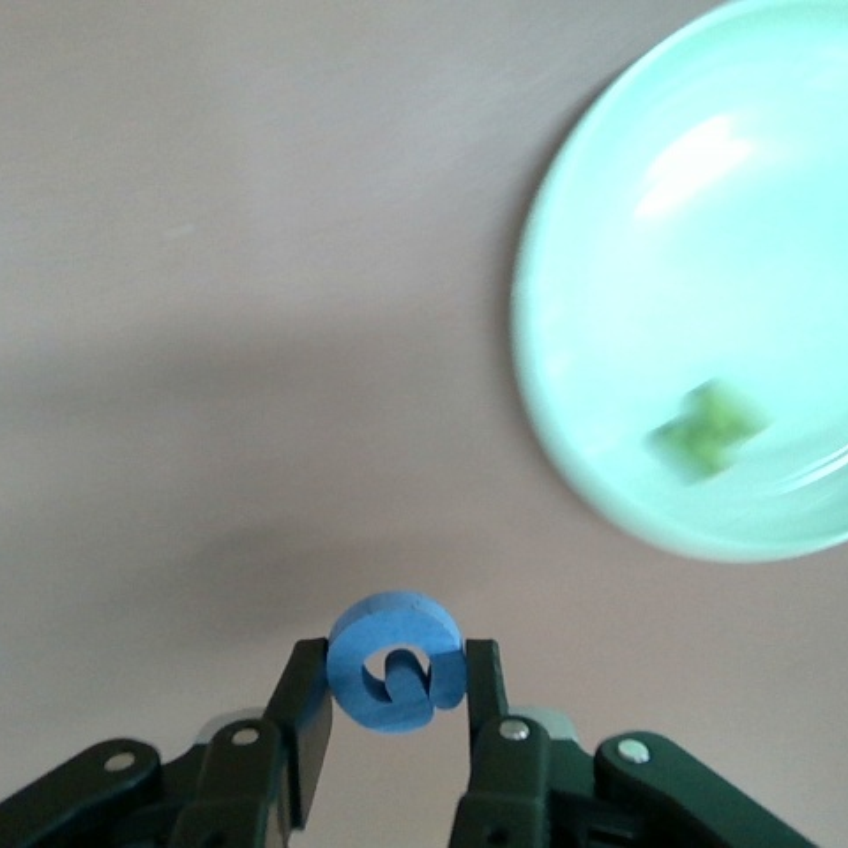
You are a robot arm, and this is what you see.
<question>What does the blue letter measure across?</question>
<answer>~1.2 inches.</answer>
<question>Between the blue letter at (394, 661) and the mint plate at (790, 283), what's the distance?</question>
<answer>~8.3 inches.</answer>
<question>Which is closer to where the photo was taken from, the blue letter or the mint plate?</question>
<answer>The blue letter.</answer>
